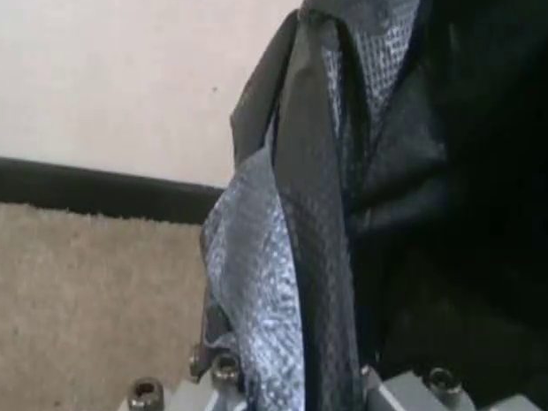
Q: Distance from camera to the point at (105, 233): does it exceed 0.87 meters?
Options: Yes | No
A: No
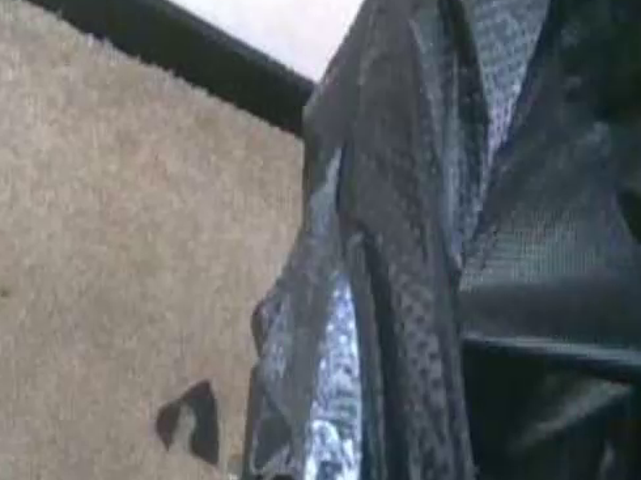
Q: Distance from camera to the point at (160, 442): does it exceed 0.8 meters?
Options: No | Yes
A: No
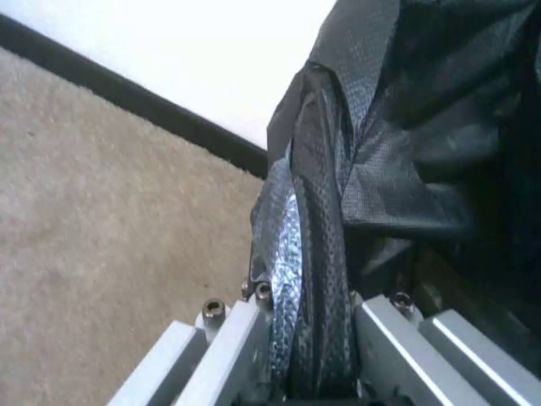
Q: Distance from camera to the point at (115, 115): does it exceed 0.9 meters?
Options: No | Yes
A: No
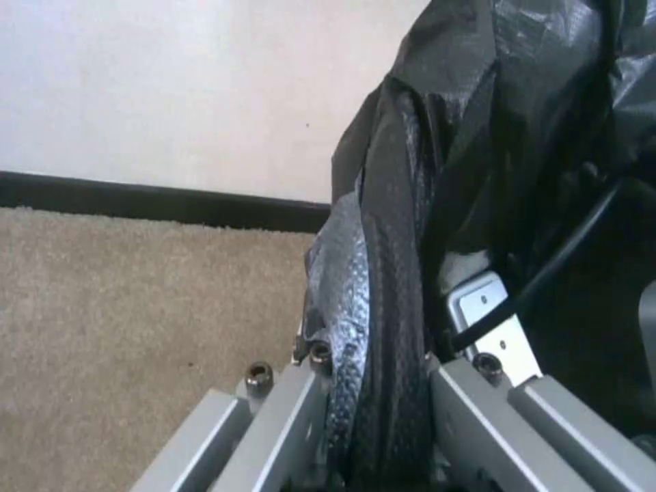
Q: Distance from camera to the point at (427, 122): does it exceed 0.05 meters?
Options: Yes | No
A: Yes
